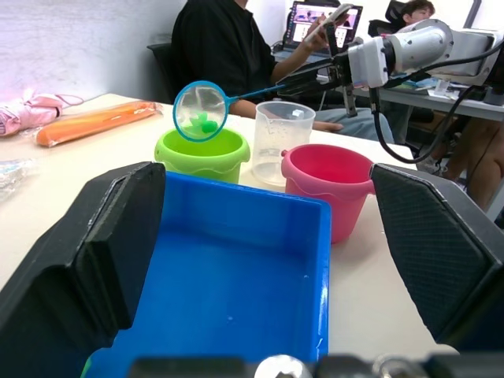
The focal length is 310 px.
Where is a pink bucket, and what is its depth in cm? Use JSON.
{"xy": [331, 173], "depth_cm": 41.2}
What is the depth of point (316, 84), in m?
0.398
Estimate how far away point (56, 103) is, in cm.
65.3
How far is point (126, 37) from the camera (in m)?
0.875
